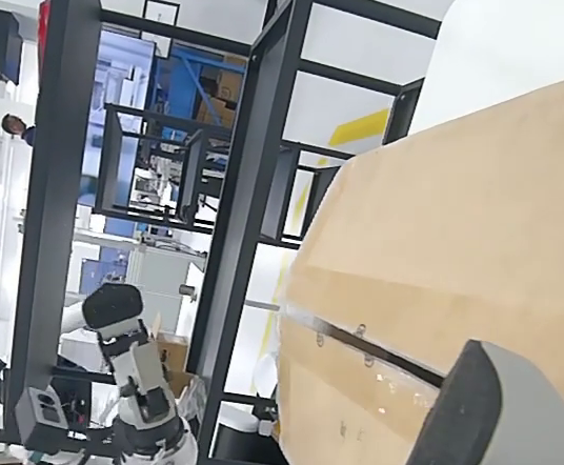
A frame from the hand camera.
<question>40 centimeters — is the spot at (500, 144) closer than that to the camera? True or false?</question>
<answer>true</answer>
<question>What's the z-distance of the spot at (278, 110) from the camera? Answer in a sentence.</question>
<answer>The spot at (278, 110) lies at roughly 81.9 centimeters from the camera.</answer>
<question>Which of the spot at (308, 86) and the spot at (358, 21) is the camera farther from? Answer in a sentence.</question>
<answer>In this photo, of the spot at (308, 86) and the spot at (358, 21), the more distant one is the spot at (308, 86).</answer>
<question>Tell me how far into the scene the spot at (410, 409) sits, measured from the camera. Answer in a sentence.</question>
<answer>Seen from the camera, the spot at (410, 409) lies at a depth of 23.5 centimeters.</answer>
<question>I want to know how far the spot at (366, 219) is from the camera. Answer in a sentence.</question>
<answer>From the viewpoint of this photo, the spot at (366, 219) is 33.7 centimeters away.</answer>
